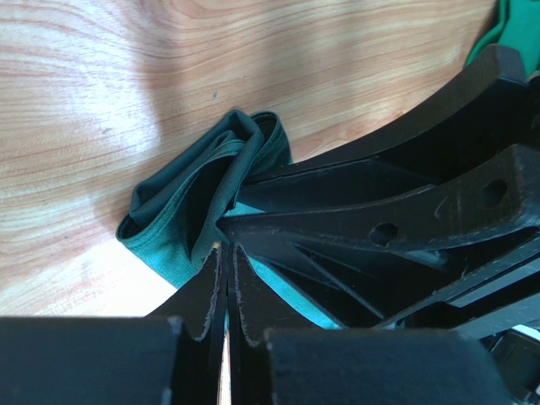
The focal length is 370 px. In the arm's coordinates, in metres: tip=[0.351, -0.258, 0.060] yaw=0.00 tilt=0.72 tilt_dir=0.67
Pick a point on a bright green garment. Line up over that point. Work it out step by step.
Bright green garment: pixel (538, 28)
Going straight down, the gripper lands at: (197, 227)
Gap right in the image ~ 0.320 m
Gap up in the image ~ 0.086 m
Image right, in the arm's axes = (cos(yaw), sin(yaw)) = (cos(0.00), sin(0.00)) = (1.000, 0.000)
Image up, in the arm's axes = (-sin(yaw), cos(yaw)) = (0.000, 1.000)
Move = gap right * image right + gap up * image up = 0.320 * (1.000, 0.000) + 0.086 * (0.000, 1.000) = (0.320, 0.086) m
Target = tip + move = (0.351, -0.258) + (0.320, 0.086) = (0.671, -0.172) m
Length of the move = sqrt(0.320**2 + 0.086**2) = 0.331 m
Lined up before moving (within 0.02 m)? 0.331 >= 0.02, so no
